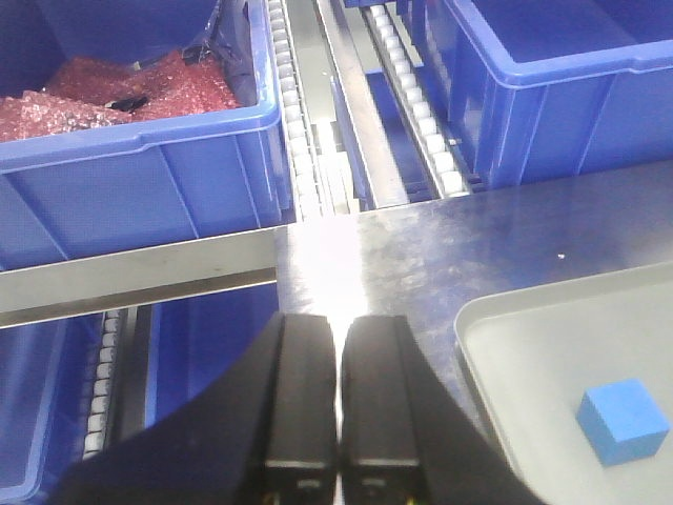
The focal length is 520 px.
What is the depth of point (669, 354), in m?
0.374
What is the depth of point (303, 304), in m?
0.443
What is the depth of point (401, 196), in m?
0.549
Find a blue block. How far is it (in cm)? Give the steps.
Pixel: (623, 420)
Endpoints: (589, 440), (655, 401)
Size in the image = sqrt((655 - 589)**2 + (440 - 401)**2) = 77 px
True size ~ 4.6 cm
Distance from the camera = focal length * true size / size in the image = 520 * 4.6 / 77 = 31.1 cm
